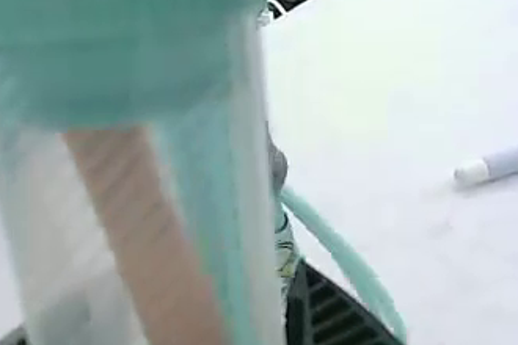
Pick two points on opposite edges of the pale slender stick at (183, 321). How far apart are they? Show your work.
Physical size ≈ 1.1 cm
Opposite edges: (147, 337), (217, 308)
Apparent size = √((217 - 147)² + (337 - 308)²) = 76 px
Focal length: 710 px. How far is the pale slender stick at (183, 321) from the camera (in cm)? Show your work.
Depth = focal length × physical size / apparent size = 710 × 1.1 / 76 = 10.3 cm
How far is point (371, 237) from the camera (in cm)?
34.7
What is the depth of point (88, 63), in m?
0.09
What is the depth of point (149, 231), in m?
0.10
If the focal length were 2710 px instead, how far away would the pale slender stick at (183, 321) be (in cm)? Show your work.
Depth = focal length × physical size / apparent size = 2710 × 1.1 / 76 = 39.2 cm
